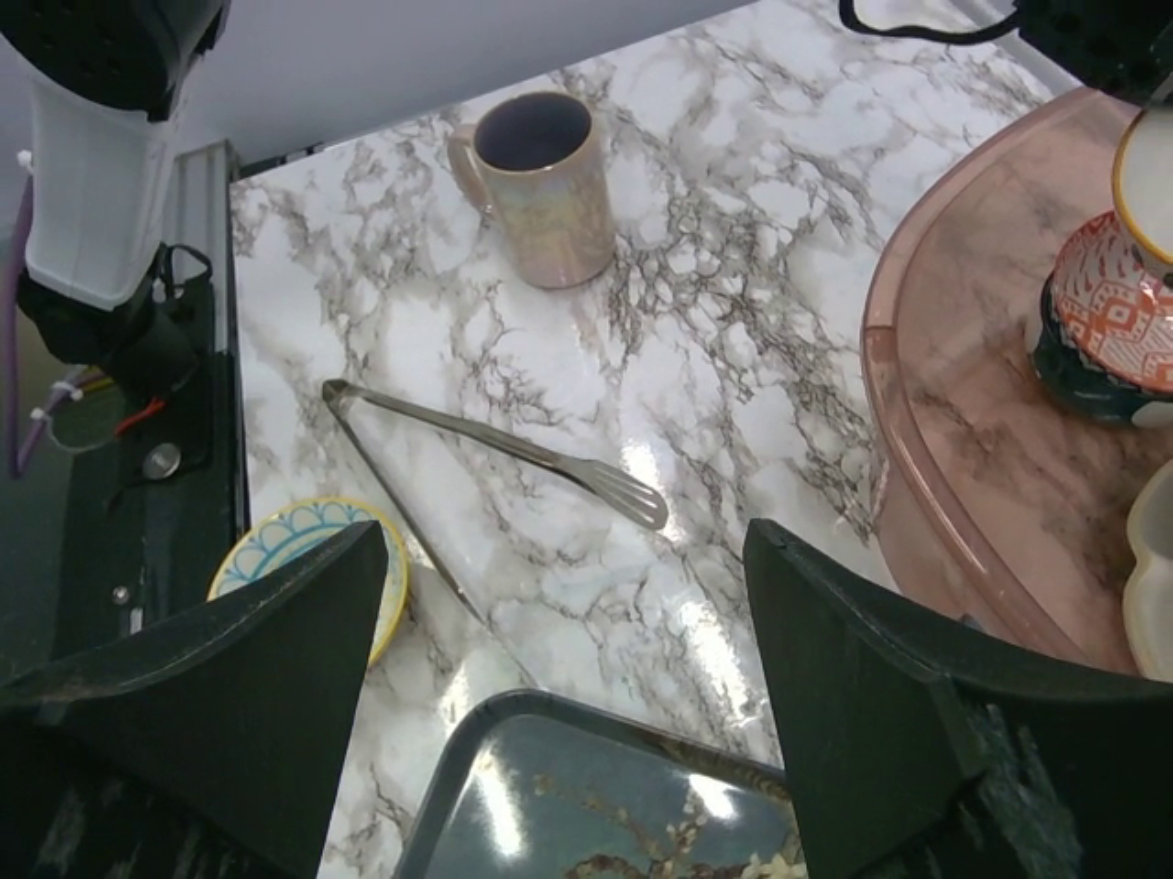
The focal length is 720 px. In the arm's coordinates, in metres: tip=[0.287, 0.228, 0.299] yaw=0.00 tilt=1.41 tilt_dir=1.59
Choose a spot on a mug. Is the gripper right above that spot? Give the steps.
Mug: at (556, 211)
Spot straight below the gripper: (648, 742)
Offset right in the image ≈ -0.042 m
Offset up in the image ≈ 0.332 m
Image right, in the arm's axes = (cos(yaw), sin(yaw)) = (cos(0.00), sin(0.00)) = (1.000, 0.000)
Image up, in the arm's axes = (-sin(yaw), cos(yaw)) = (0.000, 1.000)
Move = offset right × image right + offset up × image up = -0.042 × (1.000, 0.000) + 0.332 × (0.000, 1.000) = (-0.042, 0.332) m
Target = tip + move = (0.287, 0.228) + (-0.042, 0.332) = (0.245, 0.560) m
Distance to move = √((-0.042)² + 0.332²) = 0.335 m
Lined up (within 0.02 m)? 0.335 ≥ 0.02, so no
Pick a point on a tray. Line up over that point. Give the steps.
Tray: at (547, 788)
Spot straight below the gripper: (648, 742)
Offset right in the image ≈ -0.056 m
Offset up in the image ≈ -0.020 m
Image right, in the arm's axes = (cos(yaw), sin(yaw)) = (cos(0.00), sin(0.00)) = (1.000, 0.000)
Image up, in the arm's axes = (-sin(yaw), cos(yaw)) = (0.000, 1.000)
Move = offset right × image right + offset up × image up = -0.056 × (1.000, 0.000) + (-0.020) × (0.000, 1.000) = (-0.056, -0.020) m
Target = tip + move = (0.287, 0.228) + (-0.056, -0.020) = (0.231, 0.208) m
Distance to move = √((-0.056)² + (-0.020)²) = 0.059 m
Lined up before moving (within 0.02 m)? 0.059 ≥ 0.02, so no
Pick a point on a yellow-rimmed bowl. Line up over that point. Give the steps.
Yellow-rimmed bowl: at (299, 526)
Spot straight below the gripper: (648, 742)
Offset right in the image ≈ -0.207 m
Offset up in the image ≈ 0.126 m
Image right, in the arm's axes = (cos(yaw), sin(yaw)) = (cos(0.00), sin(0.00)) = (1.000, 0.000)
Image up, in the arm's axes = (-sin(yaw), cos(yaw)) = (0.000, 1.000)
Move = offset right × image right + offset up × image up = -0.207 × (1.000, 0.000) + 0.126 × (0.000, 1.000) = (-0.207, 0.126) m
Target = tip + move = (0.287, 0.228) + (-0.207, 0.126) = (0.080, 0.354) m
Distance to move = √((-0.207)² + 0.126²) = 0.242 m
Lined up before moving (within 0.02 m)? 0.242 ≥ 0.02, so no
